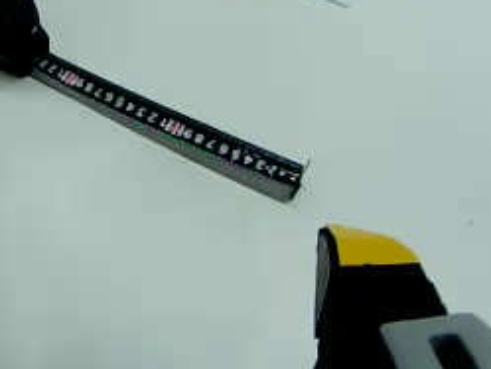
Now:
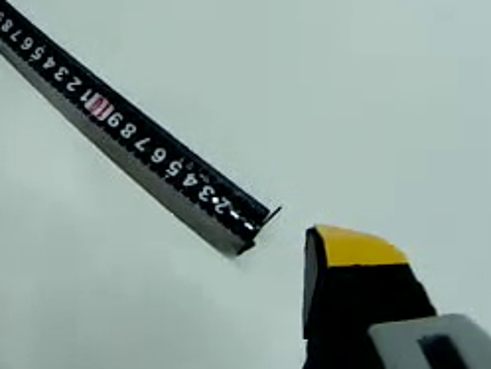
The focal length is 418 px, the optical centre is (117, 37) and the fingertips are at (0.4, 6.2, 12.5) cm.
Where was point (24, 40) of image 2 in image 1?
[106, 95]
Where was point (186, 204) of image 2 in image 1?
[249, 173]
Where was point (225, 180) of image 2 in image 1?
[271, 154]
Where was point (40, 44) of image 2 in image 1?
[119, 95]
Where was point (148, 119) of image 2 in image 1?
[211, 128]
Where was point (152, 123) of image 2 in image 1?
[215, 130]
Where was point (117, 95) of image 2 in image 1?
[185, 117]
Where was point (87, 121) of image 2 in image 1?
[170, 138]
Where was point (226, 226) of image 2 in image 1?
[277, 180]
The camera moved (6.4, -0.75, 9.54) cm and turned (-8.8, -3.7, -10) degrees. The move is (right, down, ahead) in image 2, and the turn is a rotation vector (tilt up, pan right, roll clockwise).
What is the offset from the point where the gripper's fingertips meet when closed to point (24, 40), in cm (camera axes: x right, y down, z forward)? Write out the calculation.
Same point in image 1: (106, 95)
Lens distortion: small
With the camera's turn undone = (106, 95) rotated by (8.8, 3.7, 10) degrees = (129, 30)
Disparity in x = 129 - 24 = 105 px
Pixels from centre = 129 - 117 = 12 px
Depth = (focal length × move right - pixels from centre × move ahead) / disparity = (418 × 6.4 - 12 × 9.54) / 105 = (2675.2 - 114.48) / 105 = 2560.72 / 105 = 24.4 cm
Right of the camera = (x - centre x) × depth / focal length = (24 - 117) × 24.4 / 418 = -5.4 cm
Down from the camera = (y - centre y) × depth / focal length = (40 - 37) × 24.4 / 418 = 0.2 cm
Offset = (right, down, depth) - fingertips = (-5.4, 0.2, 24.4) - (0.4, 6.2, 12.5) = (-5.8, -6.0, 11.9) cm
Would closing now pinch that exact spot? no
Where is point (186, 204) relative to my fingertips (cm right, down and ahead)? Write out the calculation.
Same point in image 1: (249, 173)
Lens distortion: too large to triangulate
Depth ≈ 18.4 cm
Right of the camera ≈ 3.2 cm
Down from the camera ≈ 7.8 cm
Offset = (right, down, depth) - fingertips = (3.2, 7.8, 18.4) - (0.4, 6.2, 12.5) = (2.8, 1.6, 5.9) cm
Would closing now pinch that exact spot? no
